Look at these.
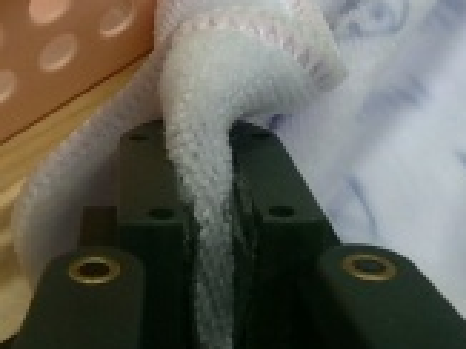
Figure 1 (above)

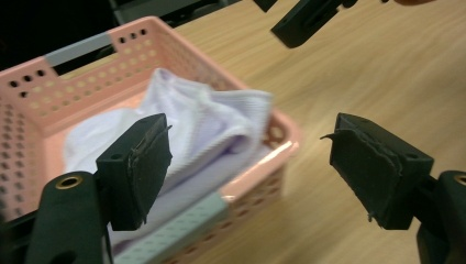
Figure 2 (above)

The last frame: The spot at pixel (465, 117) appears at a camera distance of 9.6 inches.
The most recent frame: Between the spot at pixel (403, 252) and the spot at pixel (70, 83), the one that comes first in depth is the spot at pixel (403, 252).
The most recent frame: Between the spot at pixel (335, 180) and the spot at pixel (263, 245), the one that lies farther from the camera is the spot at pixel (335, 180).
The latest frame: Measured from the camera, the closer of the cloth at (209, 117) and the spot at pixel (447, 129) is the cloth at (209, 117).
